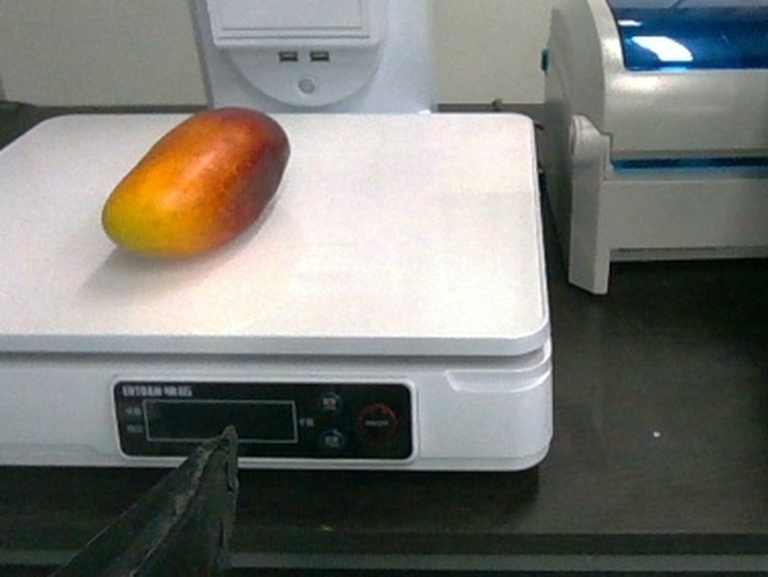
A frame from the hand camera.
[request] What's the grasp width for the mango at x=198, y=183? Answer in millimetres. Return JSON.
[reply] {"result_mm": 58}
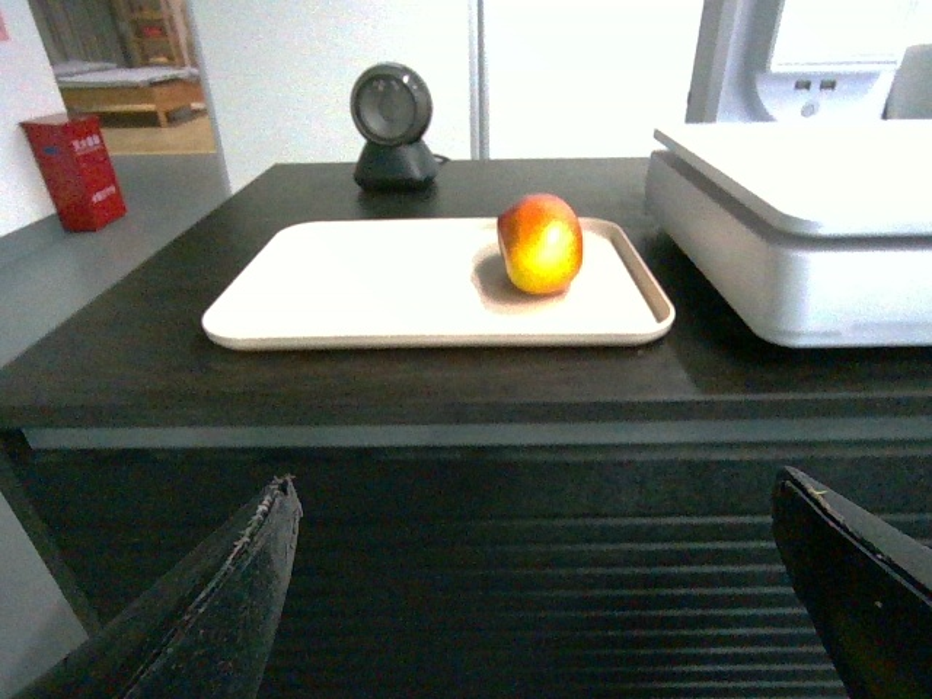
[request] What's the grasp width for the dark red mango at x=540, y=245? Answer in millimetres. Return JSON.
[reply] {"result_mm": 58}
